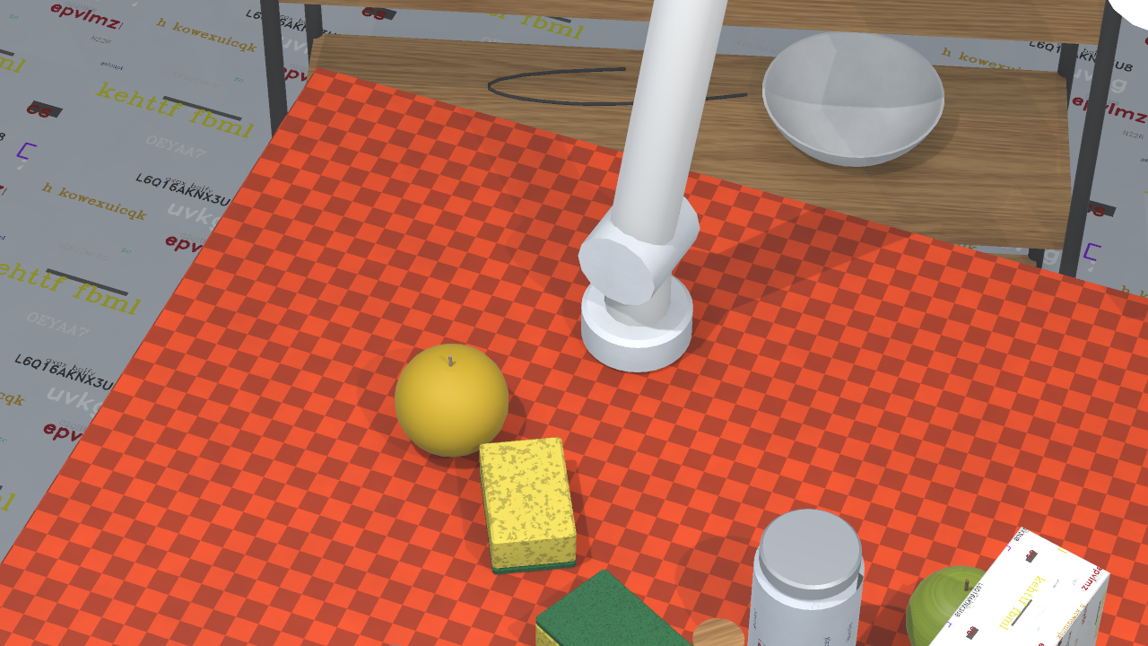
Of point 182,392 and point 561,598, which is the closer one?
point 561,598

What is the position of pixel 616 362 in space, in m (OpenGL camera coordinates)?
(0.031, -0.029, -2.414)

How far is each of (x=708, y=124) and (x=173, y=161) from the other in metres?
0.707

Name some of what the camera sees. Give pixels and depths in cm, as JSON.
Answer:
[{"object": "sponge", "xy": [527, 505], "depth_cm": 229.0}]

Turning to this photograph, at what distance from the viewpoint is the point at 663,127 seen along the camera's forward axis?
2.241 m

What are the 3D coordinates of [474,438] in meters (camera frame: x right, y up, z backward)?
(-0.070, -0.082, -2.329)

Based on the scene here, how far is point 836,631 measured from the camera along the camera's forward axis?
2159 mm

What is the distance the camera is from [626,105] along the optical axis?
340.5 cm

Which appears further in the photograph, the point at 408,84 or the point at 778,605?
the point at 408,84

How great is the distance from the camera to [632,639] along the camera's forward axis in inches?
87.03

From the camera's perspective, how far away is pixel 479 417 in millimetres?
2321

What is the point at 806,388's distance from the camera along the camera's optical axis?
2.414 m

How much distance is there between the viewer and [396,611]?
2.275 m

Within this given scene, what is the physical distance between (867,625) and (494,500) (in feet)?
0.896

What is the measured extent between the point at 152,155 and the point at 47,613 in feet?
5.100

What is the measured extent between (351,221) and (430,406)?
0.849 feet

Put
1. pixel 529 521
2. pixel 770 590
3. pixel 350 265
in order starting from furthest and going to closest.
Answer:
pixel 350 265
pixel 529 521
pixel 770 590

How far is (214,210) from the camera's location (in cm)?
371.3
